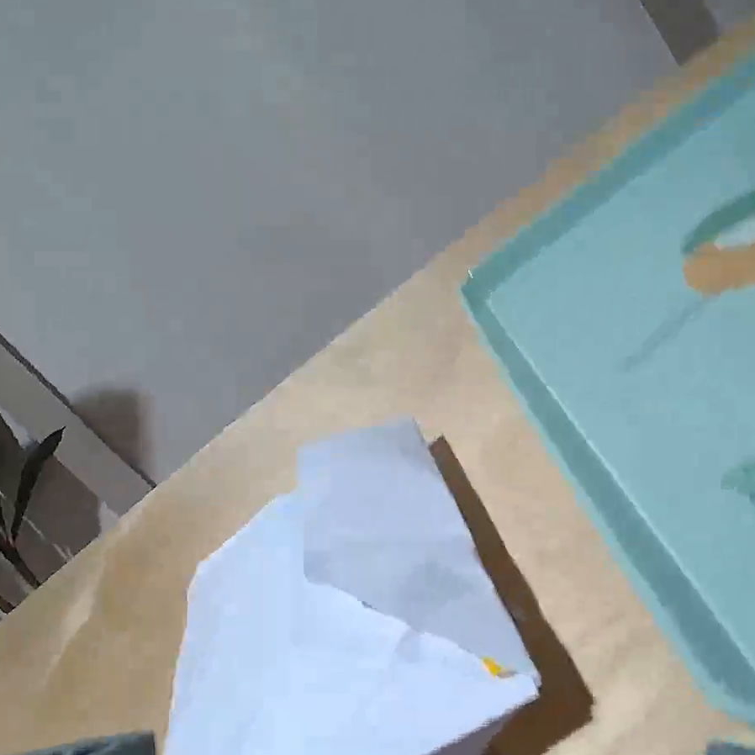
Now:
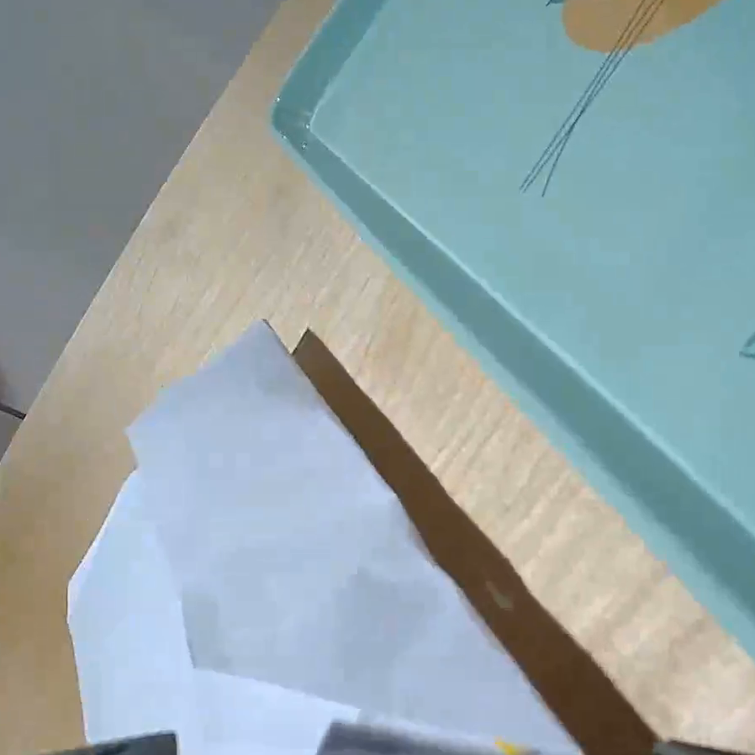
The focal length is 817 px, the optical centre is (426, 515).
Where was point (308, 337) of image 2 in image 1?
[441, 440]
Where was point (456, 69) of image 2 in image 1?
[603, 283]
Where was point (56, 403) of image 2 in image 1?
[211, 460]
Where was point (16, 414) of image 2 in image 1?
[151, 480]
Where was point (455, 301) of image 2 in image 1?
[550, 423]
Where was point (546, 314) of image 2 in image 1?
[609, 446]
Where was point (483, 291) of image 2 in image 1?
[572, 425]
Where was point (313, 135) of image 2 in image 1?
[488, 307]
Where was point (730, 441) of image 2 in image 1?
[696, 531]
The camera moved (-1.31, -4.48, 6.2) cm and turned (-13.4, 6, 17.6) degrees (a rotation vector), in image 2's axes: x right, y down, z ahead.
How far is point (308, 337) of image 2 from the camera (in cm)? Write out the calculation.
Same point in image 1: (441, 440)
Lens distortion: small
Without the rotation = (441, 440) rotated by (13.4, -6, -17.6) degrees = (300, 254)
Parallax in y = 254 − 337 = -83 px
Pixels from centre = 254 − 515 = -261 px
Depth = (focal length × move down − pixels from centre × move ahead) / parallax = (817 × (-4.48) − (-261) × 6.2) / (-83) = (-3660.16 − (-1618.2)) / (-83) = -2041.96 / (-83) = 24.6 cm
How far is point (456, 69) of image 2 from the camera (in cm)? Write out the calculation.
Same point in image 1: (603, 283)
Lens distortion: too large to triangulate
Depth by eye ≈ 23.7 cm
